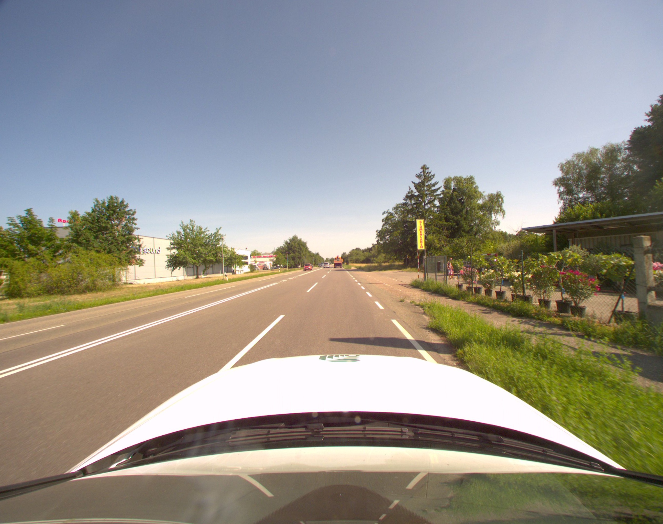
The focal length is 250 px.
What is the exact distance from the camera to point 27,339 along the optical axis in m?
5.77

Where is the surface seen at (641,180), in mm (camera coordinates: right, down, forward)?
(26756, -6958, 21771)

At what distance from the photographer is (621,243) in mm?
14726

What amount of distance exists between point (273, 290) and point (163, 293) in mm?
7823

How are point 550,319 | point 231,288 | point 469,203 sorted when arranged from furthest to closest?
point 469,203
point 231,288
point 550,319

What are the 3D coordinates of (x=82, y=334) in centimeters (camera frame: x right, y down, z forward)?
(-595, 172, 581)

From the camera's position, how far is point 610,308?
5.42 m

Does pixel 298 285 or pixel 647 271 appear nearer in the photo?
pixel 647 271

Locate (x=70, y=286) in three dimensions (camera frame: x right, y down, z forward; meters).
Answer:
(-17.35, 1.69, 16.22)

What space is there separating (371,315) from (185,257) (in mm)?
33328

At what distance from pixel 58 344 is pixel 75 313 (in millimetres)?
6467

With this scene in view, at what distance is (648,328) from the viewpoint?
441cm

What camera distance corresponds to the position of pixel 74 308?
1069 cm

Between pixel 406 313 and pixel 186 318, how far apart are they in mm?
6473

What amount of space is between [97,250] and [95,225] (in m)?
2.52

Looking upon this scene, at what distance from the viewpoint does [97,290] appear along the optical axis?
57.6 ft

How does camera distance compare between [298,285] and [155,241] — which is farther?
[155,241]

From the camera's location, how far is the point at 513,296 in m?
7.19

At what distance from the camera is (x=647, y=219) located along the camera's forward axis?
12.7m

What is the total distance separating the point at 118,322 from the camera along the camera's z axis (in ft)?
23.2

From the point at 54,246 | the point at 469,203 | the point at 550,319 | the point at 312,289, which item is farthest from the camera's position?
the point at 469,203

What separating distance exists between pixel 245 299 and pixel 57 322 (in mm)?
5723
